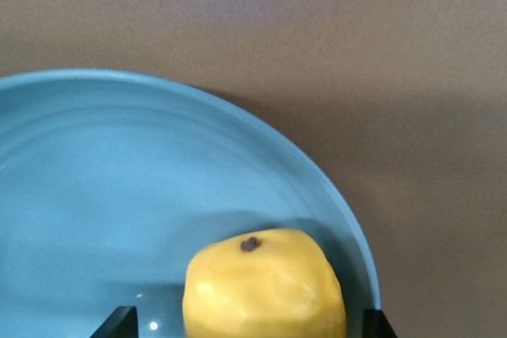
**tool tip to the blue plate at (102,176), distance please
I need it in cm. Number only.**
8.5

